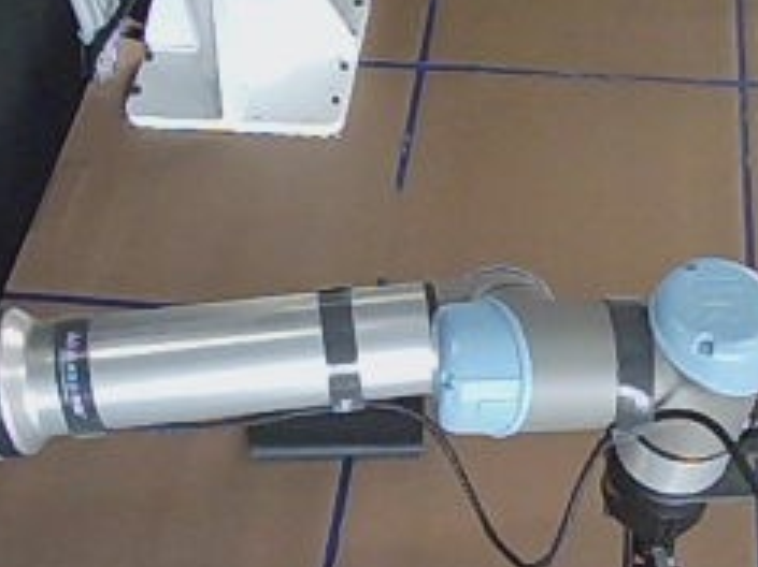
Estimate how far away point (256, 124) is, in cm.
141.2
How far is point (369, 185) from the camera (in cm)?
136.7
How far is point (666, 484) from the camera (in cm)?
74.4
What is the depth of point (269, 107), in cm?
141.7
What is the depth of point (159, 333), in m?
0.74
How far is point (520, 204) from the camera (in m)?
1.35
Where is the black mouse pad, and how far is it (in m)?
(330, 433), 1.151 m
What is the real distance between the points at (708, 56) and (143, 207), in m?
0.71
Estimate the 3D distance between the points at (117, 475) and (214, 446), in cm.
9.5
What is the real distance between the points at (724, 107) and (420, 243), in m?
0.42
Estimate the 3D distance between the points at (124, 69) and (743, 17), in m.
0.78
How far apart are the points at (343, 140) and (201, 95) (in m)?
0.18
